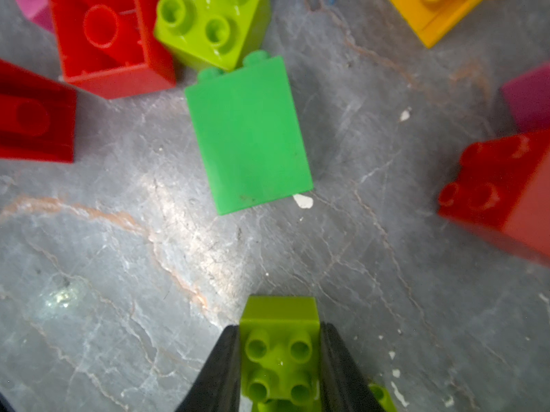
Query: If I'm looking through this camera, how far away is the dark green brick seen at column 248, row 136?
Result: Maybe 0.071 meters.
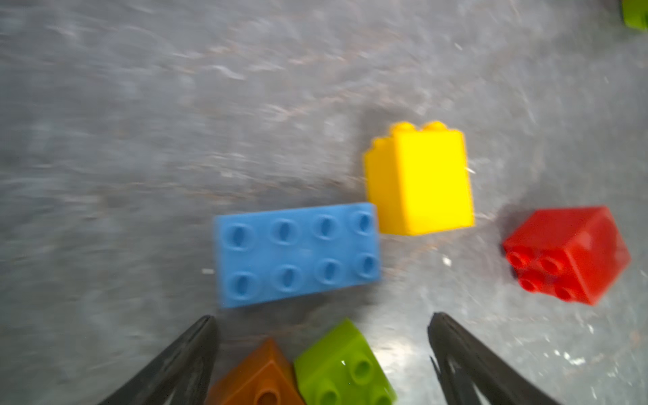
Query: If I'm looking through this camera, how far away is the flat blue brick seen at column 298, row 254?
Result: Maybe 0.087 meters.
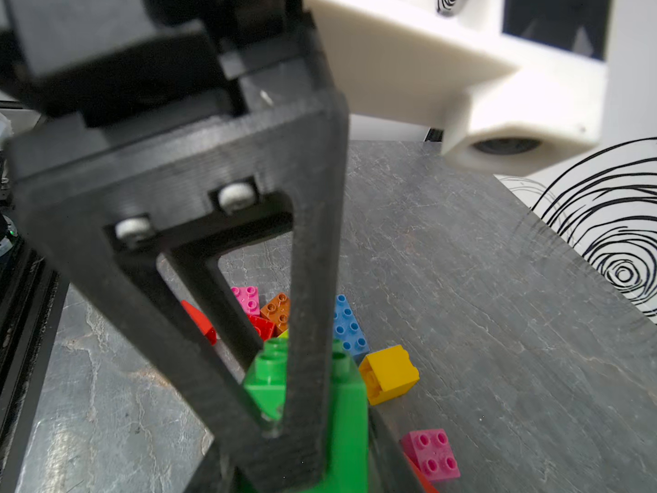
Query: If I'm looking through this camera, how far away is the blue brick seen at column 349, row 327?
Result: Maybe 0.304 meters.
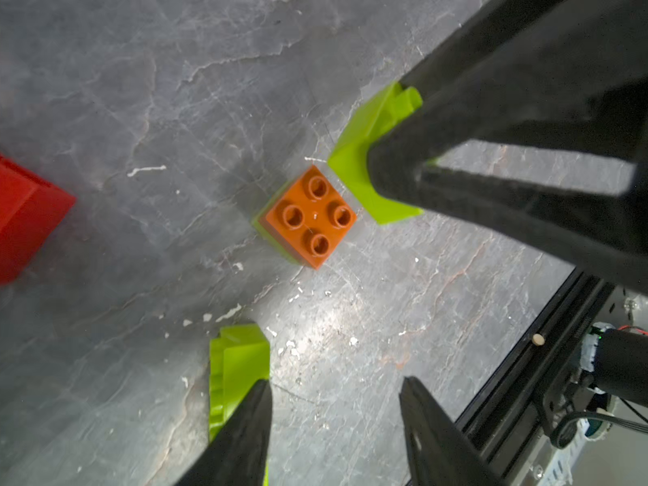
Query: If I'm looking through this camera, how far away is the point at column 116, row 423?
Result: Maybe 0.125 meters.
